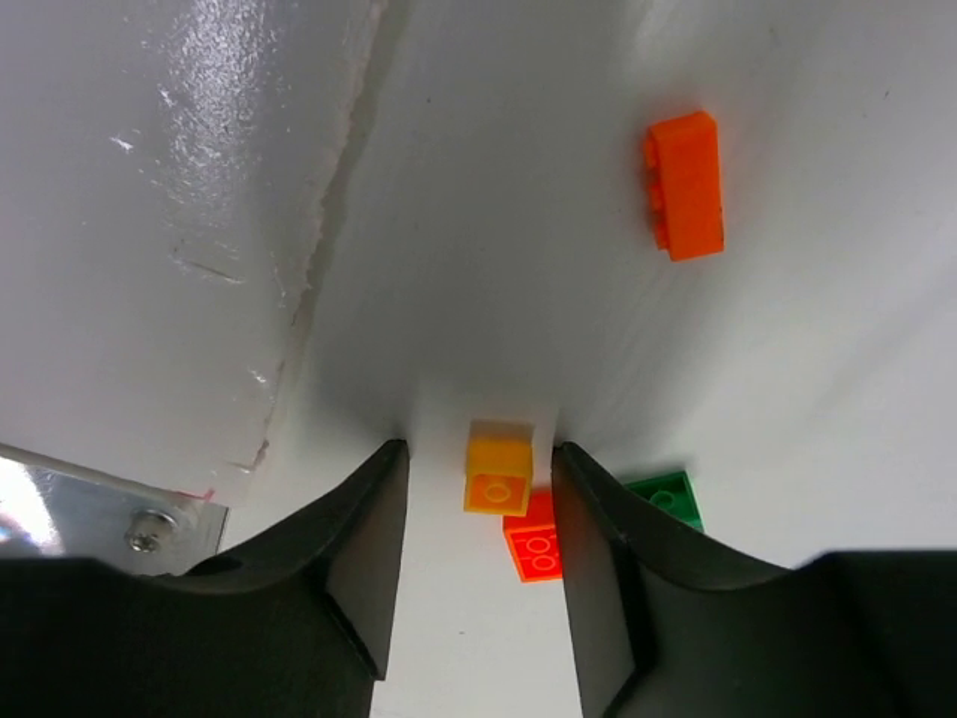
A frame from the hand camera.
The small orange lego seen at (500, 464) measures 0.6 inches across.
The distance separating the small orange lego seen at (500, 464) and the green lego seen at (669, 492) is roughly 1.7 inches.
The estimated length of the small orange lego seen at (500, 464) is 0.9 inches.
